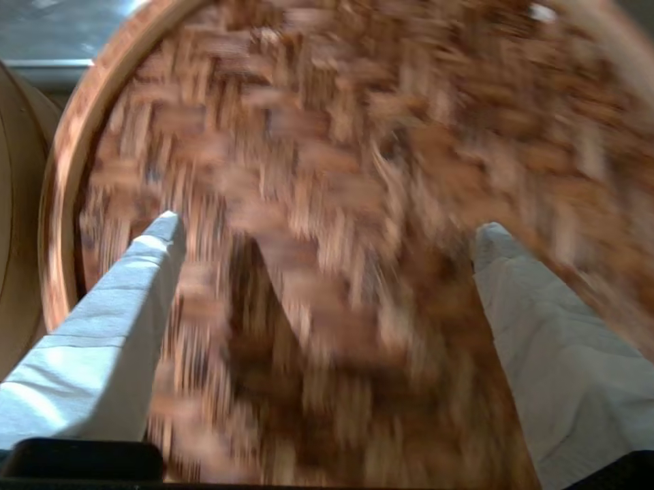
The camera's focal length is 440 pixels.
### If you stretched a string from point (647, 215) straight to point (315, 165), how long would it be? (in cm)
13 centimetres

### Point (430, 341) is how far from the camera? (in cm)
18 centimetres

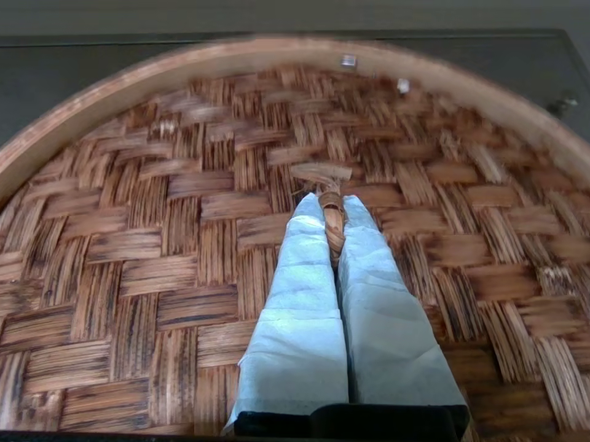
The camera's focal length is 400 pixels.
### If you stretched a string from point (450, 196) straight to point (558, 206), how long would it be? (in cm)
4 centimetres

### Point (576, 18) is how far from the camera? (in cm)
71 centimetres

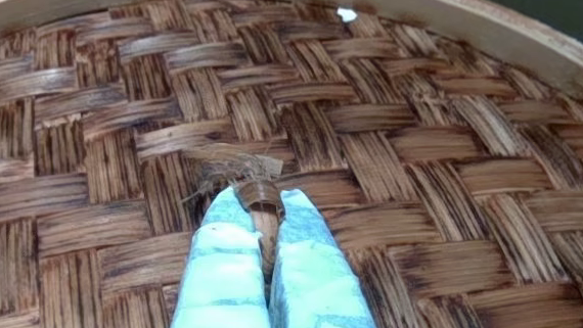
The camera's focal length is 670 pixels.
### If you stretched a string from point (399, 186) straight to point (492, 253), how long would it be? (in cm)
3 centimetres

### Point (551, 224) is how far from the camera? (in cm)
17 centimetres

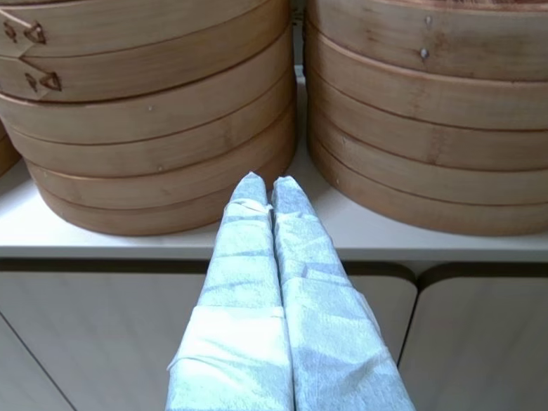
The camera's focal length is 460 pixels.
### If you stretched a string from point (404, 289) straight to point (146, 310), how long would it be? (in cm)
25 centimetres

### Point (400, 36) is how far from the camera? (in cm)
29 centimetres

